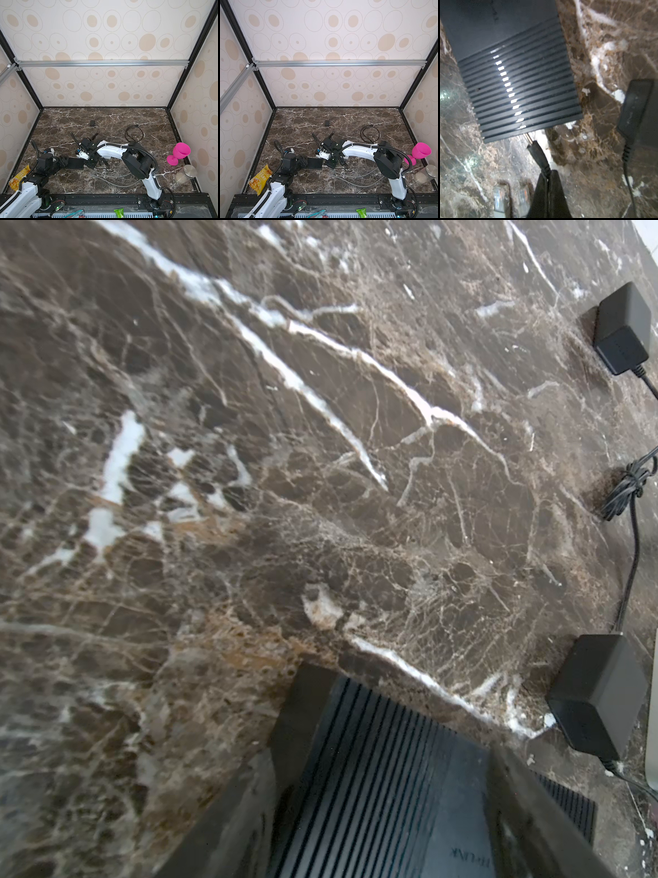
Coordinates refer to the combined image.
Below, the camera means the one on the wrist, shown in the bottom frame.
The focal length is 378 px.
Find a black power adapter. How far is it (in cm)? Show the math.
Pixel: (598, 692)
Edges: (575, 749), (622, 635)
Size in the image = √((622 - 575)² + (749 - 635)²) = 123 px
Actual size ≈ 6.1 cm
Distance from the camera = focal length · actual size / size in the image = 378 · 6.1 / 123 = 18.7 cm
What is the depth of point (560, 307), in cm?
27.0
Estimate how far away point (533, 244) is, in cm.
26.2
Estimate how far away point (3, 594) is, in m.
0.090
